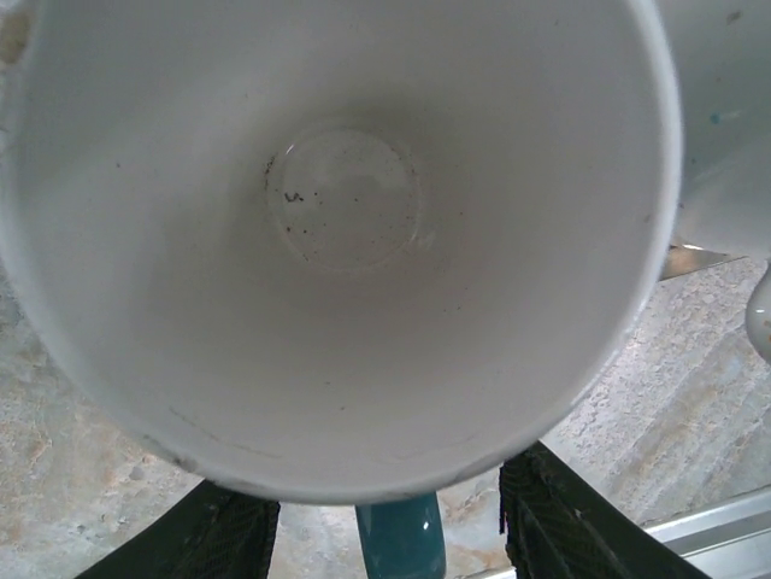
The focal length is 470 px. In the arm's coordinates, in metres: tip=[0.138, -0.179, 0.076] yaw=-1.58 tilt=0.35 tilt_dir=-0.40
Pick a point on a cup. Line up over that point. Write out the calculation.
Cup: pixel (335, 244)
Spot straight below the gripper: (360, 355)
Error right in the picture ~ -0.008 m
Error up in the picture ~ 0.039 m
Picture right, in the arm's axes = (cos(yaw), sin(yaw)) = (cos(-1.58), sin(-1.58)) = (-0.009, -1.000)
Picture up, in the arm's axes = (-sin(yaw), cos(yaw)) = (1.000, -0.009)
Move = error right * picture right + error up * picture up = -0.008 * (-0.009, -1.000) + 0.039 * (1.000, -0.009) = (0.039, 0.008) m
Goal = tip + move = (0.138, -0.179) + (0.039, 0.008) = (0.177, -0.171) m
Distance to move = sqrt(0.039**2 + 0.008**2) = 0.040 m
Lined up before moving (within 0.02 m)? 0.040 >= 0.02, so no
